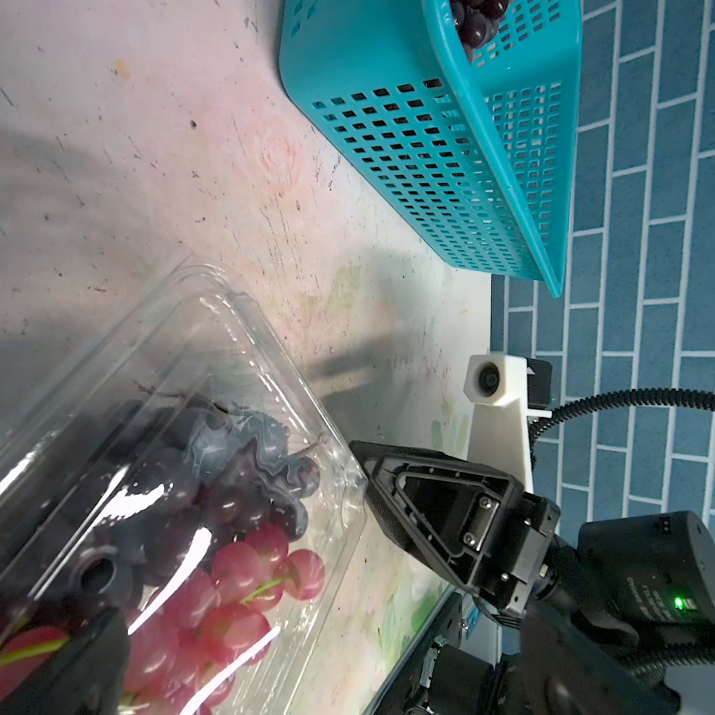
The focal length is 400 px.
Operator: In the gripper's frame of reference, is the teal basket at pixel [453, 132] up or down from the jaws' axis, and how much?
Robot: 10.3 centimeters up
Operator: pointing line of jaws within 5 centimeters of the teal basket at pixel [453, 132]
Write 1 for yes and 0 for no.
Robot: 0
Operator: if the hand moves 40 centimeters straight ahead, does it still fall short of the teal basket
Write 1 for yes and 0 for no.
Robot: 0
